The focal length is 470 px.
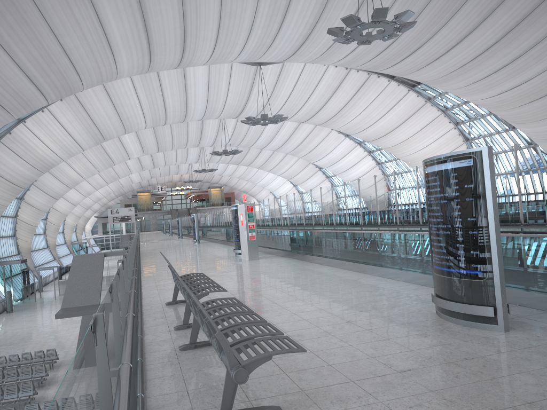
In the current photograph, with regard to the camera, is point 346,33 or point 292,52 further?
point 292,52

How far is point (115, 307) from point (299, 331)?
328cm

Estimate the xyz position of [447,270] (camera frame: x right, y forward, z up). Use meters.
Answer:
(1.94, 5.28, -0.74)

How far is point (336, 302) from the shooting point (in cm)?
698

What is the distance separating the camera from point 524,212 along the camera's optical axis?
25.4 ft

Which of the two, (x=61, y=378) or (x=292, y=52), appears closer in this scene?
(x=61, y=378)

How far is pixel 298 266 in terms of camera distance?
12185 mm

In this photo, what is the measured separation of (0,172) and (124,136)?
19.6 m

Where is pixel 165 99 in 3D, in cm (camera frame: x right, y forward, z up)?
(-946, 4141, 922)

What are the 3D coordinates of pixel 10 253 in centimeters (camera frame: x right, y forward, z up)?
(-2988, 5380, -549)

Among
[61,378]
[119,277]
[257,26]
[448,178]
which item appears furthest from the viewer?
[257,26]

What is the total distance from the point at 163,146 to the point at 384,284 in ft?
187

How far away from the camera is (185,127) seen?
5906 cm

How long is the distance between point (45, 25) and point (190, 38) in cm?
754

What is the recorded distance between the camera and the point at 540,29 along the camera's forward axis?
28723 mm

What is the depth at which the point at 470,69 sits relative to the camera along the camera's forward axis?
3246 centimetres

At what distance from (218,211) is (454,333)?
1292 inches

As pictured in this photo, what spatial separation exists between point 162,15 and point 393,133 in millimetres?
32042

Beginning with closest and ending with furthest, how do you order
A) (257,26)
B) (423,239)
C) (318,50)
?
(423,239), (257,26), (318,50)

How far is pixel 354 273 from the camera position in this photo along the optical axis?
1009 centimetres

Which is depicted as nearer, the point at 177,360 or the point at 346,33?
the point at 177,360

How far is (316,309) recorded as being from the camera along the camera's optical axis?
6.63 metres

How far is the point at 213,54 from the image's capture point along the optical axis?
2927 cm
